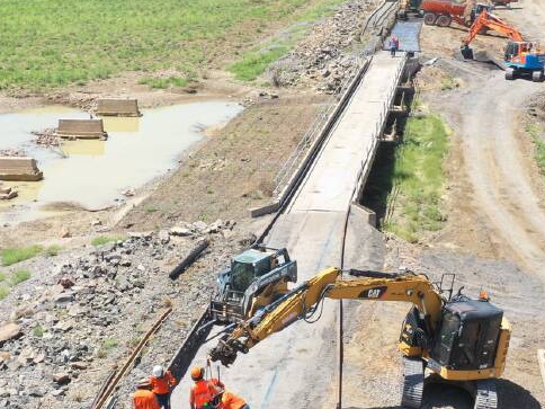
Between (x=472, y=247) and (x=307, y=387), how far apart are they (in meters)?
10.2

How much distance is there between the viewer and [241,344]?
13.6 m

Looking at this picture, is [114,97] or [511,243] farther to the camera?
[114,97]

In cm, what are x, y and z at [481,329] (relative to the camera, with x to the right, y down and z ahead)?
(388, 232, 1538)

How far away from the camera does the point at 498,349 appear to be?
1563cm

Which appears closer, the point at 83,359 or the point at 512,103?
the point at 83,359

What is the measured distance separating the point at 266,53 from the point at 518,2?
1180 inches

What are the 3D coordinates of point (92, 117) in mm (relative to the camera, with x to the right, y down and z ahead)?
(-8691, -4210, 41091)

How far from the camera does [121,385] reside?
16167 millimetres

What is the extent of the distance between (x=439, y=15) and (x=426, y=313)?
46.9 meters

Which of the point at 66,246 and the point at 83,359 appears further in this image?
the point at 66,246

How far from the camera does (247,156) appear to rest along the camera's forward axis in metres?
34.3

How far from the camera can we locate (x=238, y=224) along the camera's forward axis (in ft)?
83.3

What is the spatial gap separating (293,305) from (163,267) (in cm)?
849

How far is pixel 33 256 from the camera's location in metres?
24.9

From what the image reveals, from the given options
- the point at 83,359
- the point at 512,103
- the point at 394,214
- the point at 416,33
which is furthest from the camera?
the point at 416,33

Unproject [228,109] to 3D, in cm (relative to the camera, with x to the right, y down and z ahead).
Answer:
(-225, -484, 4302)

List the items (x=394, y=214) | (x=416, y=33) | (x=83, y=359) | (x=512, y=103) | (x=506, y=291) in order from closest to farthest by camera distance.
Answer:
(x=83, y=359), (x=506, y=291), (x=394, y=214), (x=512, y=103), (x=416, y=33)

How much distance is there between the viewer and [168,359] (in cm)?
1723

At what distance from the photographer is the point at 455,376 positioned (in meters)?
15.6

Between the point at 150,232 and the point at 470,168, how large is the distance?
1359 cm

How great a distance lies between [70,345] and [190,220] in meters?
9.78
